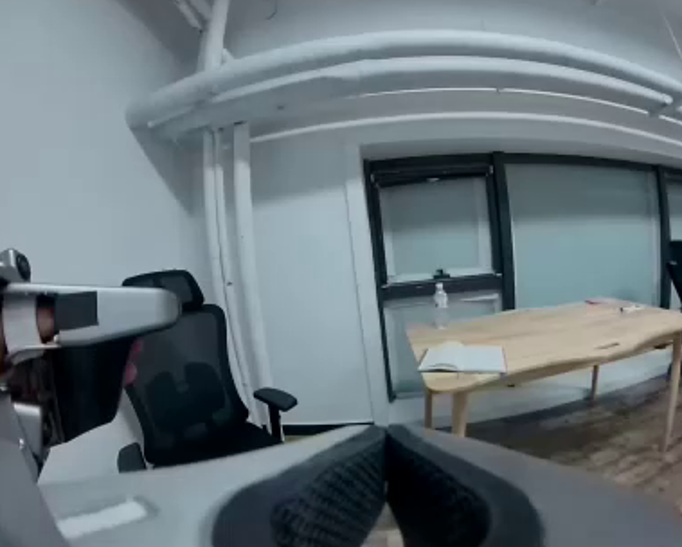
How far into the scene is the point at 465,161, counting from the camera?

Around 1.698 metres.

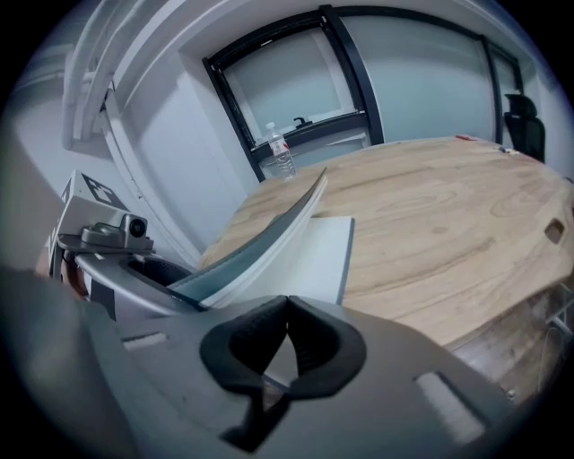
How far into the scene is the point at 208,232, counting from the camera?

Around 1.167 metres.

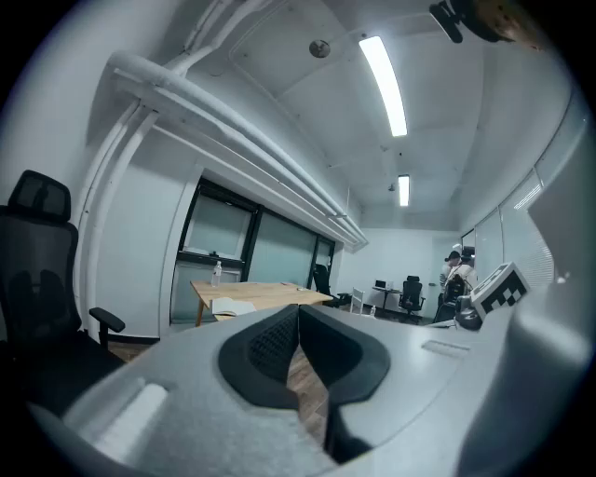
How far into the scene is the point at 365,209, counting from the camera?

Around 4.650 metres.

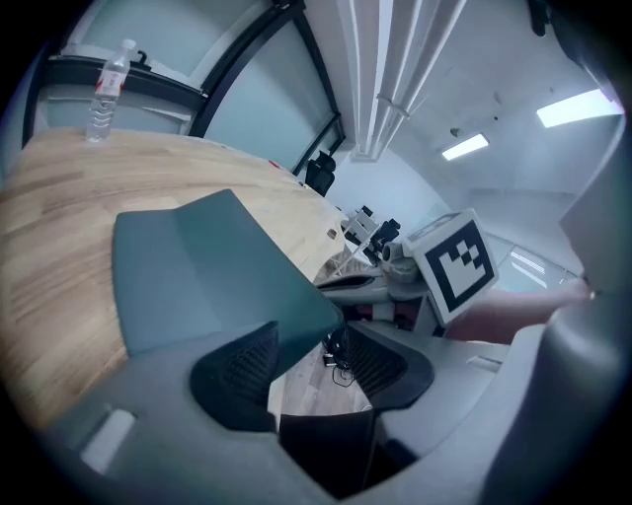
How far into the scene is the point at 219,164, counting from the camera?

Around 0.388 metres.

